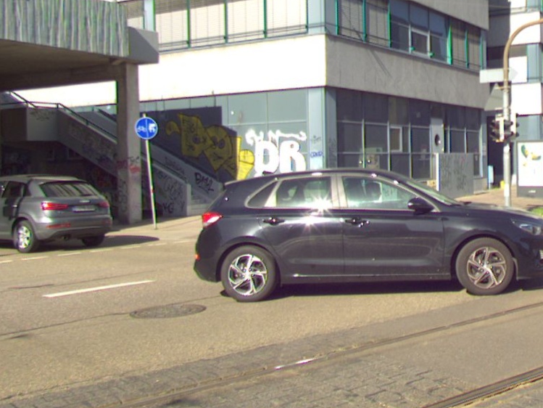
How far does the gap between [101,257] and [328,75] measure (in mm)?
9921

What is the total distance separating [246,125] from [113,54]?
5.80 metres

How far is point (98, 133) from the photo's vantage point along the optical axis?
96.6 feet

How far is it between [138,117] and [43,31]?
5175 mm

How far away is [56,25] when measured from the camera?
19333 millimetres

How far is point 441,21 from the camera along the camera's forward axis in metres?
29.9

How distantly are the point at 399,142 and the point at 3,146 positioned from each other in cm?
1432

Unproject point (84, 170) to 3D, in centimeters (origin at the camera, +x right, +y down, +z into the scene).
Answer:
(-713, -131, 3046)

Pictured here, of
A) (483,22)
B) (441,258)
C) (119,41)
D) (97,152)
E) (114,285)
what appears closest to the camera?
(441,258)

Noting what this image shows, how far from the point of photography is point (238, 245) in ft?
27.3

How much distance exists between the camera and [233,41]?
2542cm

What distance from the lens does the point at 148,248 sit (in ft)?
60.1

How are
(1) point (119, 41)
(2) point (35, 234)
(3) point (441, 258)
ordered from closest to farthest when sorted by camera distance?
1. (3) point (441, 258)
2. (2) point (35, 234)
3. (1) point (119, 41)

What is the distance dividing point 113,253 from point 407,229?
10588 millimetres

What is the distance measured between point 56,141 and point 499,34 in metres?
23.1

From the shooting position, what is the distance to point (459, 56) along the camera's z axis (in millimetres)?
31174

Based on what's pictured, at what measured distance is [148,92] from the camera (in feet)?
91.7

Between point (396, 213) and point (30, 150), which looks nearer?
point (396, 213)

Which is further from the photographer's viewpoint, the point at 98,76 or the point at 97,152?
the point at 97,152

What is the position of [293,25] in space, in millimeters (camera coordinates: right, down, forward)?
(732, -5687, 23762)

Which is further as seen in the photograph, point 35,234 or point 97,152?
point 97,152

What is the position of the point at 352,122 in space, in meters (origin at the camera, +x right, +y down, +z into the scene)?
(2.79, -2.72, 24.74)

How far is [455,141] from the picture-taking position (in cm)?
3090
